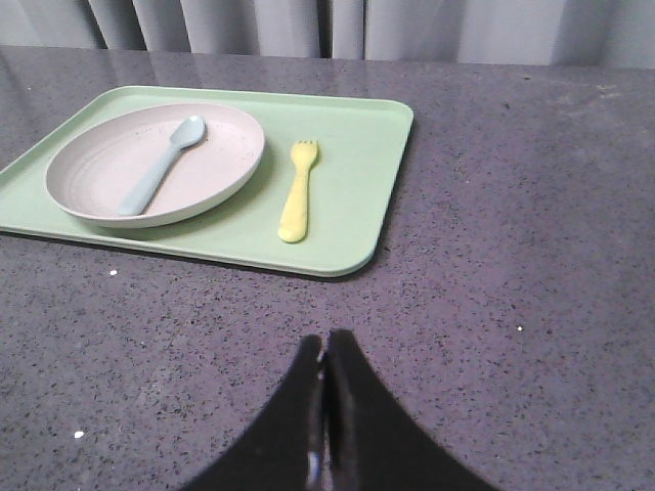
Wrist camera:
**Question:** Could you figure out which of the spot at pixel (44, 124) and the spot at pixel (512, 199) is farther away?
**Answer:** the spot at pixel (44, 124)

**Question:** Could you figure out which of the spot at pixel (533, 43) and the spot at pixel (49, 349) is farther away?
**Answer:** the spot at pixel (533, 43)

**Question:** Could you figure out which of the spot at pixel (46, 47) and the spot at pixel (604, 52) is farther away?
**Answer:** the spot at pixel (46, 47)

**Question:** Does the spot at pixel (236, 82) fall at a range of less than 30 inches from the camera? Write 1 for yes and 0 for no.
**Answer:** 1

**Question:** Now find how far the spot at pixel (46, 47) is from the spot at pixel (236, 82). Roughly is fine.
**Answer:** 14 inches

